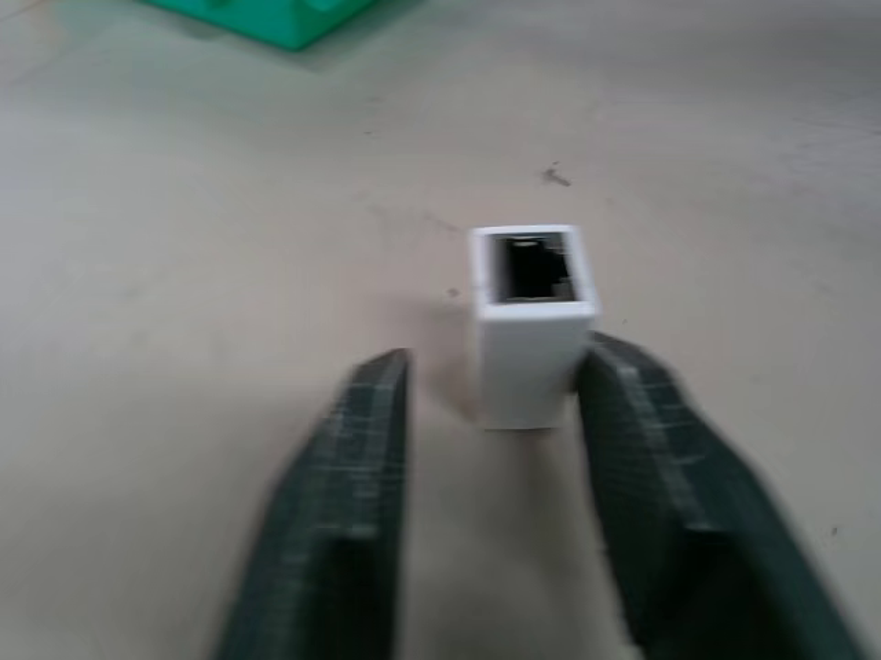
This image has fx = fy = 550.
In real life, the white coupler at (533, 323) is about four centimetres long.
The span of the white coupler at (533, 323) from edge to edge is two centimetres.
